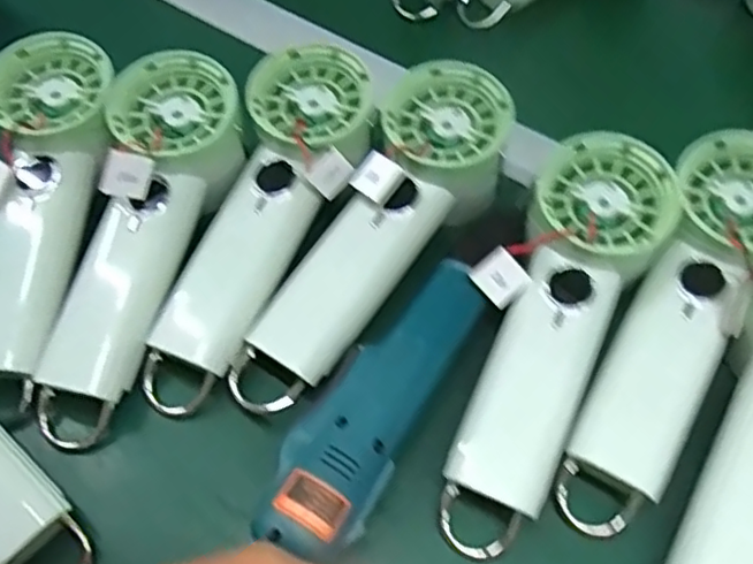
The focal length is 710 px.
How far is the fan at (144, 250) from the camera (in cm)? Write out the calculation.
Edge pixels: (190, 50), (86, 450)
Real size ≈ 19.5 cm
Apparent size = √((190 - 86)² + (450 - 50)²) = 413 px
Depth = focal length · real size / apparent size = 710 · 19.5 / 413 = 33.5 cm
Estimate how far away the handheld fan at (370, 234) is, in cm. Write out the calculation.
Edge pixels: (473, 64), (268, 414)
Real size ≈ 19.3 cm
Apparent size = √((473 - 268)² + (414 - 64)²) = 406 px
Depth = focal length · real size / apparent size = 710 · 19.3 / 406 = 33.8 cm
